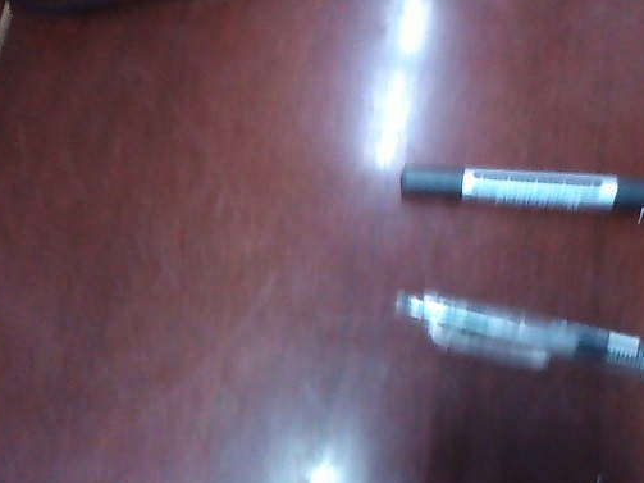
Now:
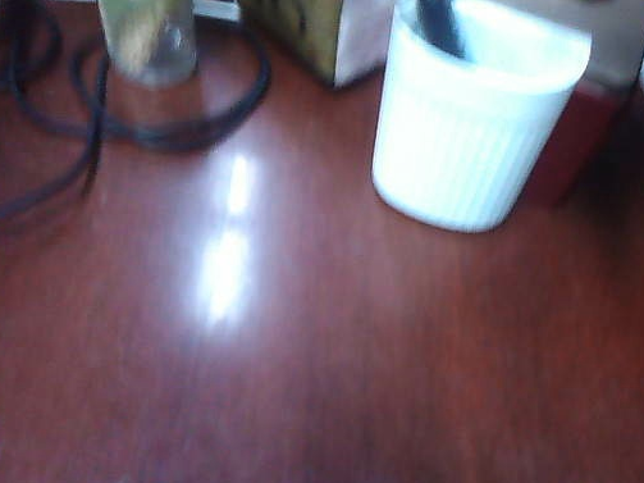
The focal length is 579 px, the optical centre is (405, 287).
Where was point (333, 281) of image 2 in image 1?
[567, 52]
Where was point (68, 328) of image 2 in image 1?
[280, 88]
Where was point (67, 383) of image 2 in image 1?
[280, 144]
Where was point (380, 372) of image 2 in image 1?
[619, 162]
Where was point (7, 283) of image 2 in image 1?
[220, 38]
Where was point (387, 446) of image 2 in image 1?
[622, 246]
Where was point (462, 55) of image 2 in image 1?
out of view
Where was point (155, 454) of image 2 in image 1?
[367, 223]
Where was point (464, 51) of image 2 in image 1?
out of view
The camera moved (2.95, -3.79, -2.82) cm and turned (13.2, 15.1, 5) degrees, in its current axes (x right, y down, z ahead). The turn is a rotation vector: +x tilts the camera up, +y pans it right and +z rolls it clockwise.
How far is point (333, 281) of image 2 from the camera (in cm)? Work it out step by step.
Same point in image 1: (567, 52)
Lens distortion: small
Without the rotation = (567, 52) rotated by (-13.2, -15.1, -5) degrees = (392, 196)
Disparity in y = 196 − 281 = -85 px
Pixels from centre = 196 − 287 = -91 px
Depth = (focal length × move down − pixels from centre × move ahead) ÷ disparity = (579 × (-3.79) − (-91) × (-2.82)) ÷ (-85) = (-2194.41 − 256.62) ÷ (-85) = -2451.03 ÷ (-85) = 28.8 cm
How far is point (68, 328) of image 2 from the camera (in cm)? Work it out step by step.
Same point in image 1: (280, 88)
Lens distortion: small
Without the rotation = (280, 88) rotated by (-13.2, -15.1, -5) degrees = (105, 236)
Disparity in y = 236 − 328 = -92 px
Pixels from centre = 236 − 287 = -51 px
Depth = (focal length × move down − pixels from centre × move ahead) ÷ disparity = (579 × (-3.79) − (-51) × (-2.82)) ÷ (-92) = (-2194.41 − 143.82) ÷ (-92) = -2338.23 ÷ (-92) = 25.4 cm
